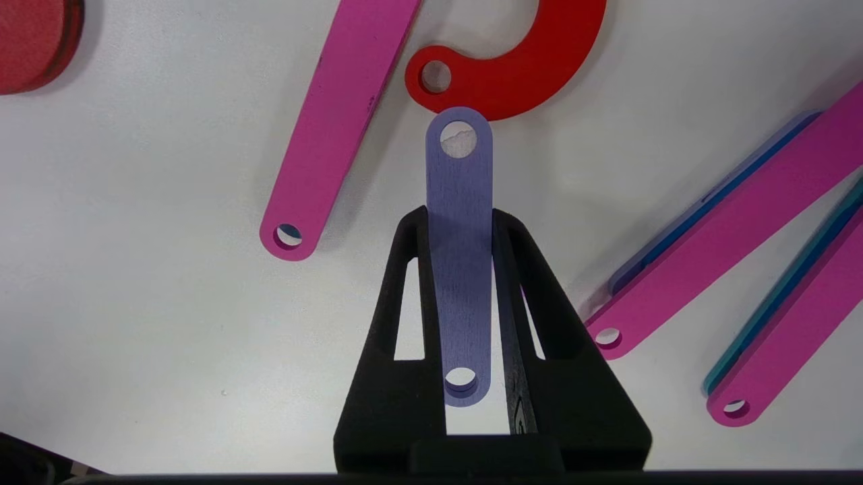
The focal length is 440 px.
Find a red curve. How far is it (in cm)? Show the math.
Location: (512, 81)
Edge pixels: (417, 103), (600, 28)
Size in pixels = sqrt((600 - 417)**2 + (103 - 28)**2) = 198 px
True size ~ 5.8 cm
Depth = focal length * true size / size in pixels = 440 * 5.8 / 198 = 12.9 cm
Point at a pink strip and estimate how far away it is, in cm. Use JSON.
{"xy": [337, 128], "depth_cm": 13.4}
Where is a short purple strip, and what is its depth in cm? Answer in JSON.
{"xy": [458, 176], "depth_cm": 11.3}
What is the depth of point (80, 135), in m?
0.147
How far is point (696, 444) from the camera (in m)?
0.191
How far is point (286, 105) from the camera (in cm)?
14.1
